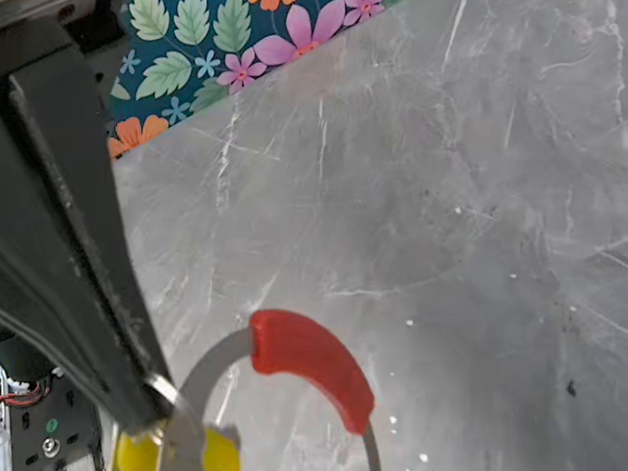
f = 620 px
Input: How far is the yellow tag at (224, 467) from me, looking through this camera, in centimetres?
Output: Roughly 14.9 centimetres from the viewpoint.
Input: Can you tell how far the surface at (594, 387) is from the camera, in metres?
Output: Maybe 0.421 metres.
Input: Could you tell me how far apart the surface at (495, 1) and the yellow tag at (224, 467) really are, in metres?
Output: It comes to 0.661 metres.
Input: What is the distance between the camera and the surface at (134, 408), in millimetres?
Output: Looks like 132 millimetres.
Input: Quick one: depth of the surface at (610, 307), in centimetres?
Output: 45.3 centimetres.
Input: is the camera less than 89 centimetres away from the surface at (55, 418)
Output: Yes.
